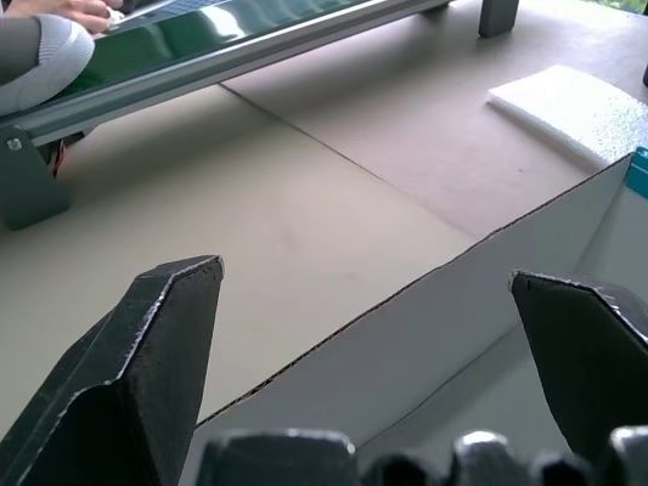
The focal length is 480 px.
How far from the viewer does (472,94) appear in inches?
16.57

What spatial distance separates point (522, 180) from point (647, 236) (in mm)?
130

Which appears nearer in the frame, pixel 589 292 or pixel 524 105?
pixel 589 292

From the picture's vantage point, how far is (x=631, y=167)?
0.20 m

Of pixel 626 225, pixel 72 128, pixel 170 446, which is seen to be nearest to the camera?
pixel 170 446

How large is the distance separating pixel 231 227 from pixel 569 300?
0.860 ft

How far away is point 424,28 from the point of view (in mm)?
520

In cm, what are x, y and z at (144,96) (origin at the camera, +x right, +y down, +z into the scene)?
(-11.4, -9.3, 30.9)

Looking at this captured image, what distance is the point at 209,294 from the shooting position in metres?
0.10

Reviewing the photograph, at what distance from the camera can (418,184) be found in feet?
1.11

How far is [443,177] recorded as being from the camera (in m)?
0.34

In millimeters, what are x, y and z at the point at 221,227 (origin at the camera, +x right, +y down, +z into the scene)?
(-68, -10, 322)

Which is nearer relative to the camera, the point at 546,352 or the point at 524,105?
the point at 546,352

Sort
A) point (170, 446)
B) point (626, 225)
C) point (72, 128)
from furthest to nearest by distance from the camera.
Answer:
point (72, 128) → point (626, 225) → point (170, 446)

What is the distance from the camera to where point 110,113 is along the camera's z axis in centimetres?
30.4

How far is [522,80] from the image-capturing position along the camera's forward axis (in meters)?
0.41

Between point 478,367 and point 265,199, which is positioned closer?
point 478,367

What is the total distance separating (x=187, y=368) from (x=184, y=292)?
1.2 centimetres

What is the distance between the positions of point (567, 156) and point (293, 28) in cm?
21.5

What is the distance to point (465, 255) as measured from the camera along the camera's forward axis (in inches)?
6.24

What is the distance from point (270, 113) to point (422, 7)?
15.1 centimetres

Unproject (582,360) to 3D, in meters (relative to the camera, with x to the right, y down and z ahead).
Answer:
(0.042, 0.019, 0.076)

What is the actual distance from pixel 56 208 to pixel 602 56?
486 millimetres
